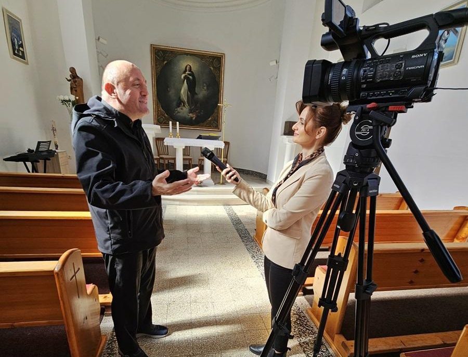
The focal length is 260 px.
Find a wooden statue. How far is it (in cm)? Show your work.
Position in the image: (76, 85)
Edges: (71, 67), (80, 103)
Apparent size = sqrt((80 - 71)^2 + (103 - 67)^2) = 37 px
True size ≈ 65.6 cm
Distance from the camera = focal length * true size / apparent size = 260 * 65.6 / 37 = 461.0 cm
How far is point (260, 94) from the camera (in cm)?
679.8
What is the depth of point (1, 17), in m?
3.796
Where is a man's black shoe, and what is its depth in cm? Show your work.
Position in the image: (154, 331)
Edges: (136, 333), (168, 330)
Apparent size = sqrt((168 - 136)^2 + (333 - 330)^2) = 32 px
True size ≈ 23.3 cm
Distance from the camera = focal length * true size / apparent size = 260 * 23.3 / 32 = 189.3 cm
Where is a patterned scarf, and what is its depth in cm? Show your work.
Position in the image: (296, 167)
Edges: (271, 200), (322, 147)
Apparent size = sqrt((322 - 271)^2 + (200 - 147)^2) = 74 px
True size ≈ 41.2 cm
Distance from the camera = focal length * true size / apparent size = 260 * 41.2 / 74 = 144.8 cm
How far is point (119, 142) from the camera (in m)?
1.364
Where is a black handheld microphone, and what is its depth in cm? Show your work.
Position in the image: (215, 160)
Edges: (203, 149), (238, 181)
Apparent size = sqrt((238 - 203)^2 + (181 - 149)^2) = 47 px
True size ≈ 27.7 cm
Distance from the camera = focal length * true size / apparent size = 260 * 27.7 / 47 = 153.2 cm
